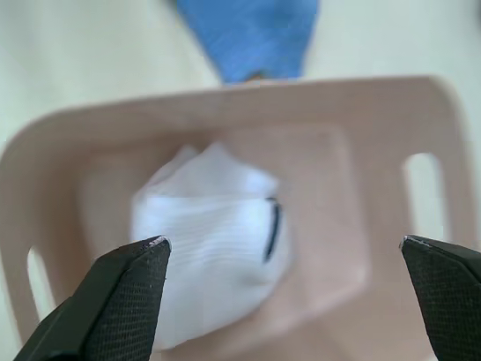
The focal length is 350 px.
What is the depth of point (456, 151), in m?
0.203
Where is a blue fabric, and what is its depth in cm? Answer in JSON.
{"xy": [251, 37], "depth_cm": 22.8}
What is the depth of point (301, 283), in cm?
25.5
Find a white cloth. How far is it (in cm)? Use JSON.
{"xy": [205, 200], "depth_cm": 18.5}
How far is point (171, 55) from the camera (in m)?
0.211
